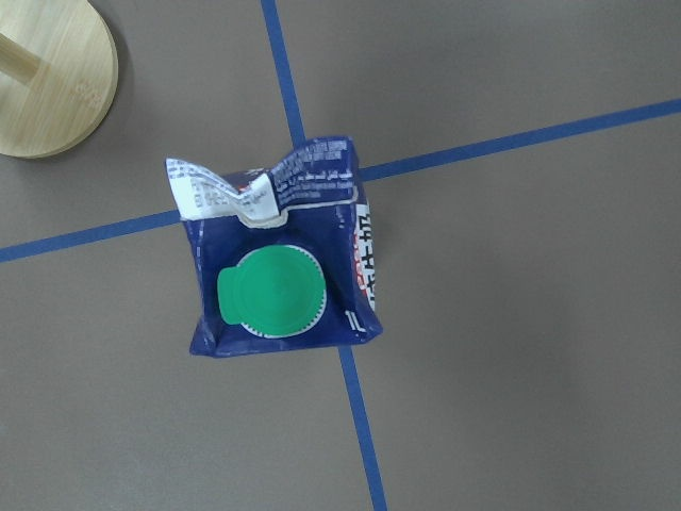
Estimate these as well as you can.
Q: 7 centimeters — is the milk seen at x=281, y=266 closer than that to the camera?
1) Yes
2) No
A: 2
Q: 63 centimeters — is point x=592, y=194 closer than that to the camera?
1) Yes
2) No
A: 1
Q: 8 centimeters — is the gable seen at x=266, y=186 closer than that to the camera?
1) Yes
2) No
A: 2
Q: 7.3 centimeters — is the cap seen at x=270, y=294 closer than that to the camera?
1) No
2) Yes
A: 1
Q: 20 centimeters — is point x=488, y=19 closer than that to the camera?
1) Yes
2) No
A: 2
Q: 23 centimeters — is point x=360, y=416 closer than that to the camera?
1) Yes
2) No
A: 2
Q: Checking: how far is point x=512, y=474 from my camera right now?
1) 10.6 centimeters
2) 68.6 centimeters
3) 36.8 centimeters
4) 19.7 centimeters
A: 3
Q: Point x=173, y=460 — depth?
1) 18.3 centimeters
2) 36.8 centimeters
A: 2
